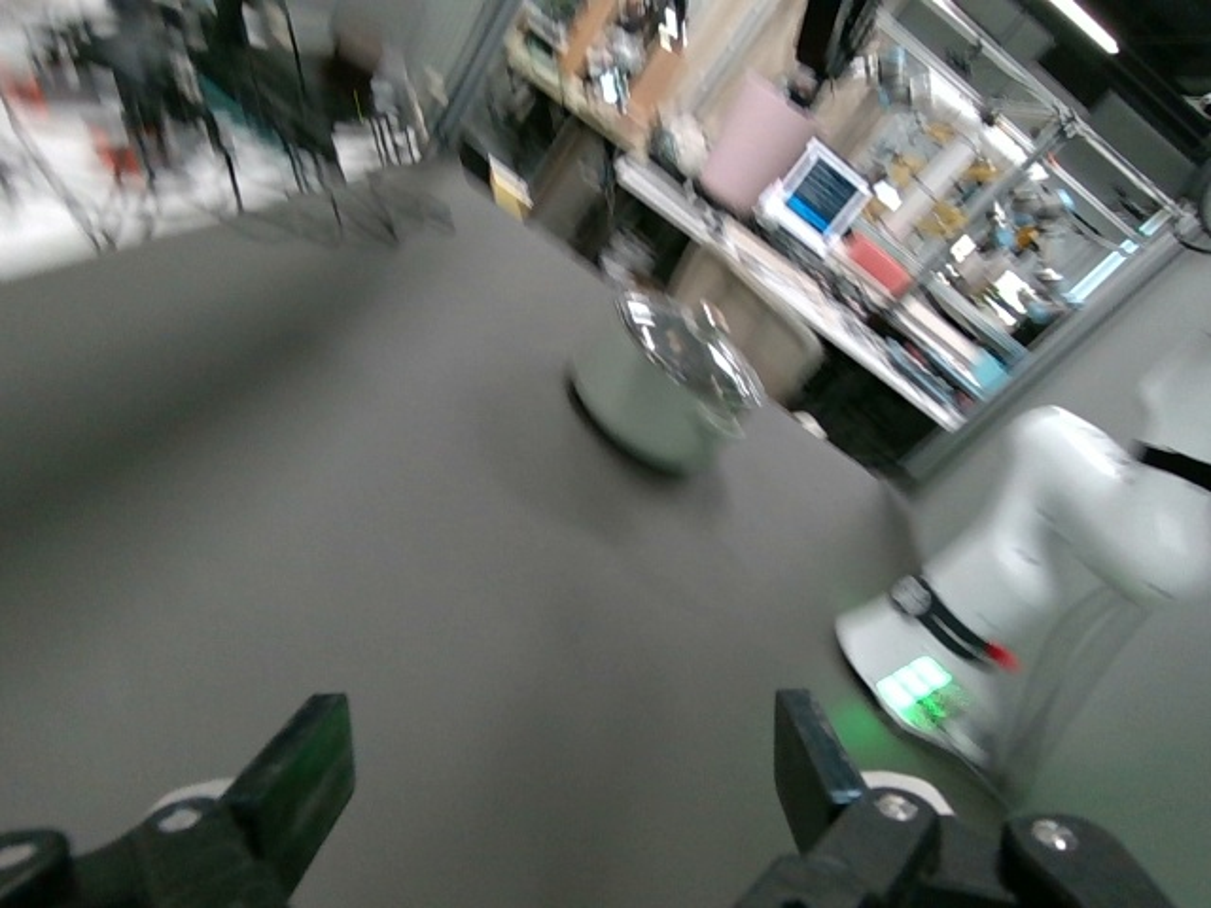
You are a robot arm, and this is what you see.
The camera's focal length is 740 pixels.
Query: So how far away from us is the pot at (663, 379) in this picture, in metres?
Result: Estimated at 0.914 m.
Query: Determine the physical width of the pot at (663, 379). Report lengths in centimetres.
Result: 22.7 cm wide.
